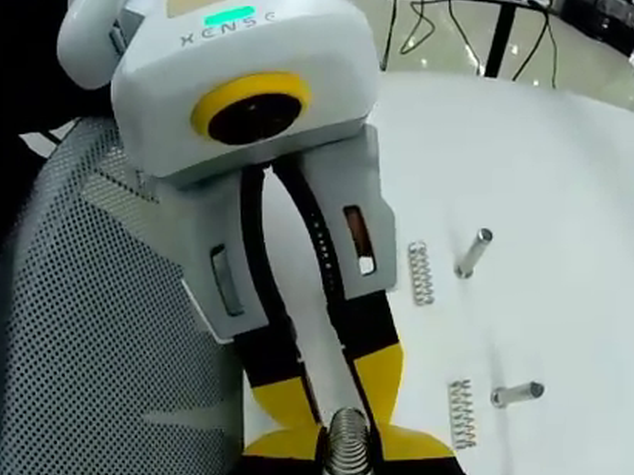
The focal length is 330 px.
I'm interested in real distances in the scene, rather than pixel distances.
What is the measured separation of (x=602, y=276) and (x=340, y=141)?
12.18 inches

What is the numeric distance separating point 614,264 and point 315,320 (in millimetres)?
321

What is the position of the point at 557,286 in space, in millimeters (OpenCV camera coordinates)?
(219, 36, 238)

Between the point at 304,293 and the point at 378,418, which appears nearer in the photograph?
the point at 378,418

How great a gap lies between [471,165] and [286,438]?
32.6 centimetres

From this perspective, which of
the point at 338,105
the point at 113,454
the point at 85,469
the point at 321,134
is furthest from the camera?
the point at 113,454

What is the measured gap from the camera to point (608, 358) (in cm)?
19.2

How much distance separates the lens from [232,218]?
0.375 ft

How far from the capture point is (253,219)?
0.400 ft

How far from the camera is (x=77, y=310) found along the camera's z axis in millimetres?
162

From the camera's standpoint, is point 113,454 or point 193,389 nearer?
point 113,454

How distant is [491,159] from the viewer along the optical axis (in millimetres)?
326

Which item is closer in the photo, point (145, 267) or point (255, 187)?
point (255, 187)

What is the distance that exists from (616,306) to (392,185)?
10.40 inches

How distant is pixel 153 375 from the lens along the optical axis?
200 millimetres

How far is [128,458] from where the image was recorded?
0.507 feet

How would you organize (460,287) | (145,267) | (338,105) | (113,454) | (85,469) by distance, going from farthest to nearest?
1. (460,287)
2. (145,267)
3. (113,454)
4. (85,469)
5. (338,105)

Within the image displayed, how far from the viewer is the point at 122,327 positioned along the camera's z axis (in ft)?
0.625

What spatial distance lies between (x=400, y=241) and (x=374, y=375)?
0.173 meters

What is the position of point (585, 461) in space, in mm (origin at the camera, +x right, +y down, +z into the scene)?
(219, 172, 148)

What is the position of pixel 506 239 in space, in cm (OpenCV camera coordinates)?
(17.6, -0.3, 26.9)

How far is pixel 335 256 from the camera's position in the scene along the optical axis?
123mm

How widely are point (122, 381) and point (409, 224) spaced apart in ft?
0.869
